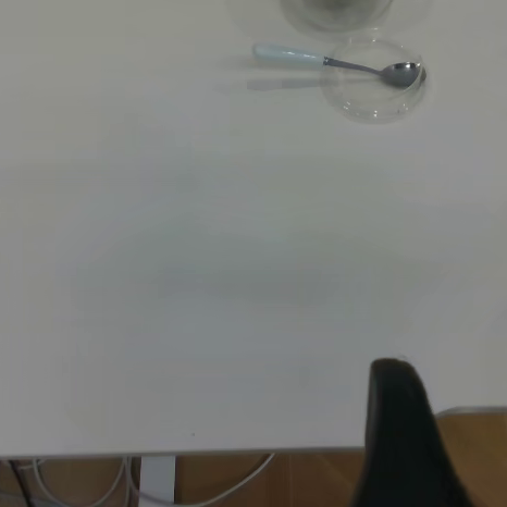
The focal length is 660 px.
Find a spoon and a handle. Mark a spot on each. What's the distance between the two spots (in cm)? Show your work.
Spoon: pixel (400, 74), depth ≈ 57.9 cm
Handle: pixel (262, 50), depth ≈ 59.1 cm
Offset across the image ≈ 12.2 cm
Depth offset = 59.1 − 57.9 = 1.2 cm
Total distance = √(offset across the image² + depth offset²) = √(12.2² + 1.2²) = 12.3 cm
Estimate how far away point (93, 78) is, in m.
0.585
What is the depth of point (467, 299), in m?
0.499
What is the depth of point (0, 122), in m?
0.567
